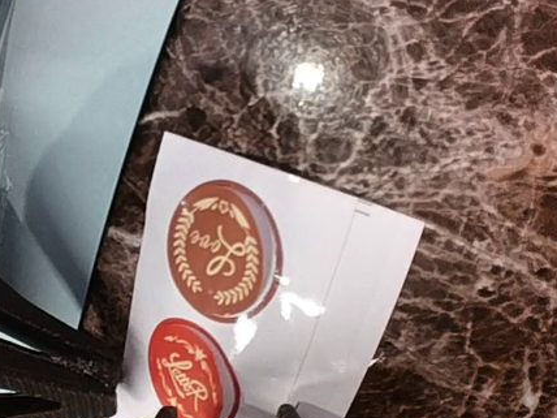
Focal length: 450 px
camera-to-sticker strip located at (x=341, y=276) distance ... 0.09 meters
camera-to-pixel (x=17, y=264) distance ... 0.15 meters
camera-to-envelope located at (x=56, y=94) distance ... 0.13 meters
